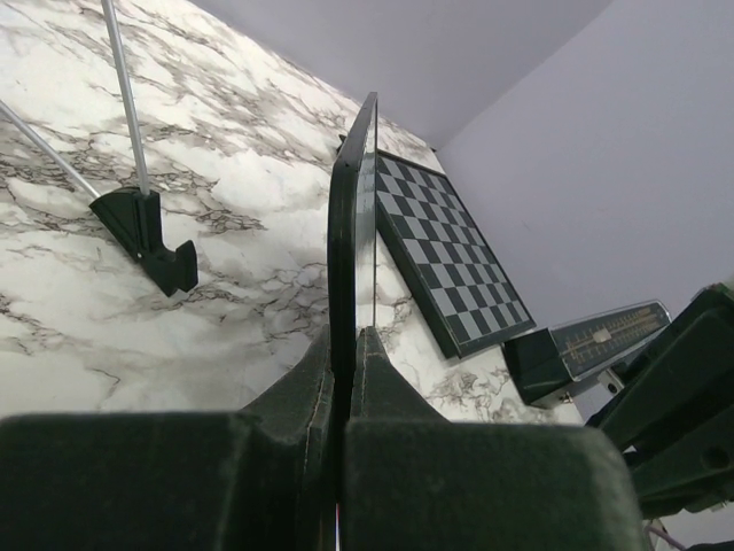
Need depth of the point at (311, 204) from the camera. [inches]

18.7 in

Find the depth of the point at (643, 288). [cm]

73.3 cm

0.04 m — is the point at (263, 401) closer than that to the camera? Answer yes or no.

No

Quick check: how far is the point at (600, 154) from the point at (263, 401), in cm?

85.7 cm

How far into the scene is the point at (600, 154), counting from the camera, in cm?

78.7 cm

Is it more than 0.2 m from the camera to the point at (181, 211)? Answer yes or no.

Yes

